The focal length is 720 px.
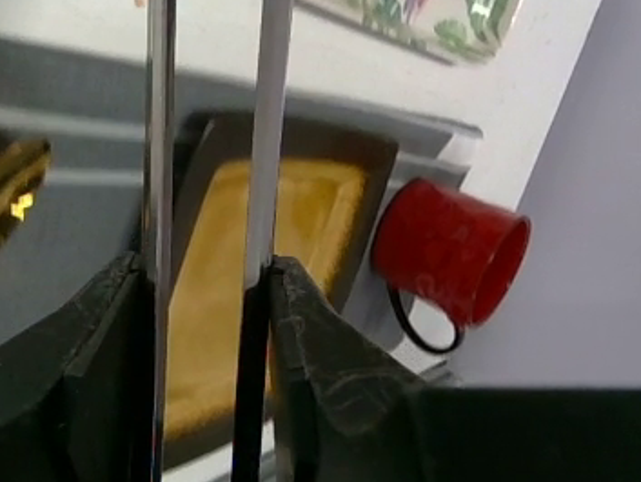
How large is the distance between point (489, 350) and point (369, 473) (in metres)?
0.938

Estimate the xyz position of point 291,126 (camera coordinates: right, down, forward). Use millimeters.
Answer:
(-14, -55, 343)

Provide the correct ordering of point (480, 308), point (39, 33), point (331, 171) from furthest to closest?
point (480, 308), point (331, 171), point (39, 33)

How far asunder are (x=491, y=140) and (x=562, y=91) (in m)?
0.181

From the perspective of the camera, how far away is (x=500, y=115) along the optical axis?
66.2 centimetres

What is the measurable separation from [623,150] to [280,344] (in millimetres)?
840

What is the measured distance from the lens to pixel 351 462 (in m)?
0.049

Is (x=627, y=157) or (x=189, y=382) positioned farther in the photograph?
(x=627, y=157)

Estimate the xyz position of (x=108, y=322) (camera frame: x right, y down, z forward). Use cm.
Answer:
(-3.1, 1.2, 10.1)

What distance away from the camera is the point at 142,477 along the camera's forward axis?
12.2 centimetres

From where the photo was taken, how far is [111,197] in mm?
287

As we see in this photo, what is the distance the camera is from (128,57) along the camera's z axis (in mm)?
266

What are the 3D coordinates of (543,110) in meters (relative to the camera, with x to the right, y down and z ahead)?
(0.234, -0.139, 0.777)

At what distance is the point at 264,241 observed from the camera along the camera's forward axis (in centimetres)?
13.8

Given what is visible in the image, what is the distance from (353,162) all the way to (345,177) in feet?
0.046

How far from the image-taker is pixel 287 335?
0.099 metres

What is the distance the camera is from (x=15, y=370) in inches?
3.28

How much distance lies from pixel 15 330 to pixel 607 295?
2.475ft

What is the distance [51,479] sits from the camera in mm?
68

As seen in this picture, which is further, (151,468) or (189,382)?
(189,382)

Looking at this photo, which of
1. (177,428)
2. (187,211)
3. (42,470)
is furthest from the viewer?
(177,428)
